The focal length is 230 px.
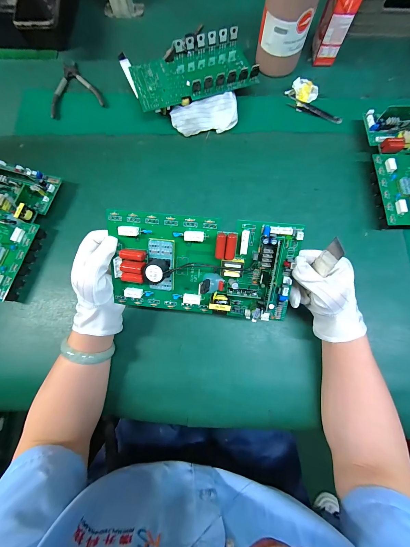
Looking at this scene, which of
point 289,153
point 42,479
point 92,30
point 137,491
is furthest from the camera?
point 92,30

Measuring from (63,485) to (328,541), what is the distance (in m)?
0.274

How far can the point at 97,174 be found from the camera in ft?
1.458

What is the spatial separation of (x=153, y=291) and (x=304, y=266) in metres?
0.191

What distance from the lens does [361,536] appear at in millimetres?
230

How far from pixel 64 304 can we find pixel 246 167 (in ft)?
1.345

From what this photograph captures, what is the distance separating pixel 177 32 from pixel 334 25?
0.335m

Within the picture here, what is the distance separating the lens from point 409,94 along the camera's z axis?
45.6 cm

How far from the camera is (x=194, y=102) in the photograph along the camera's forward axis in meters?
0.442

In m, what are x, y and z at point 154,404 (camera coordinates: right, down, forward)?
(-0.077, 0.198, 0.346)

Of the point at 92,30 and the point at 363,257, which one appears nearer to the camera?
the point at 363,257

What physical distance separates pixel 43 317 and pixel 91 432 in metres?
0.195

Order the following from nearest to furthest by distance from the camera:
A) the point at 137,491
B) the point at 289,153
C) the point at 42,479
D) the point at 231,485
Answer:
1. the point at 42,479
2. the point at 137,491
3. the point at 231,485
4. the point at 289,153

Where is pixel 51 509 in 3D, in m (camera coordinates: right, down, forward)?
(-0.147, 0.226, 0.219)

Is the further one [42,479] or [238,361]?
[238,361]

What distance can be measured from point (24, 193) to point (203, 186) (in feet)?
0.996

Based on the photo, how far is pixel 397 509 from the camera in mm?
238

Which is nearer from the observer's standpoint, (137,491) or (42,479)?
(42,479)

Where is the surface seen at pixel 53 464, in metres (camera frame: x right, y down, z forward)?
(-0.171, 0.216, 0.259)

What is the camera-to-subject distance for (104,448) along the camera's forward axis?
0.448 metres

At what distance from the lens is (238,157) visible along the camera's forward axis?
44.1 cm

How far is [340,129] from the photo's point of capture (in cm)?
44.3

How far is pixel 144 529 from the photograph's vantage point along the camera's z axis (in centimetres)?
22.4
